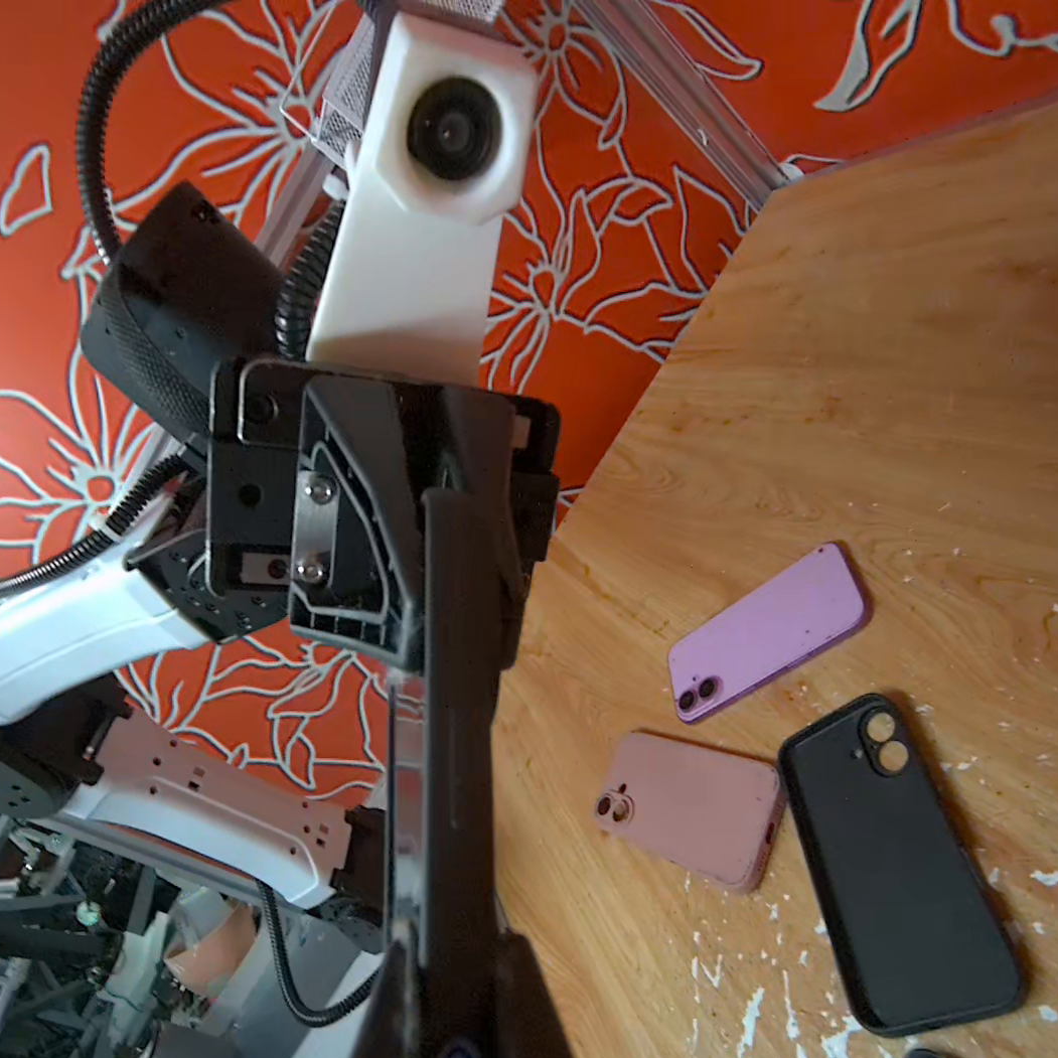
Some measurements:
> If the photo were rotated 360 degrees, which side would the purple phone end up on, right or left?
Right.
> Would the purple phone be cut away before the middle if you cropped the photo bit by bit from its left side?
No.
